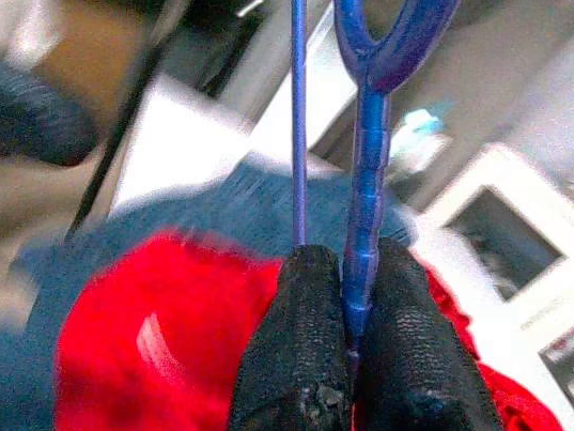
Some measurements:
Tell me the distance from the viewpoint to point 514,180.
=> 97.1 cm
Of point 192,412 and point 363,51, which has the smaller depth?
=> Point 363,51
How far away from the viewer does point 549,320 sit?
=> 93.2 cm
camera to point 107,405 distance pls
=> 20.6 cm
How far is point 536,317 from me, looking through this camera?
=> 94.9 cm
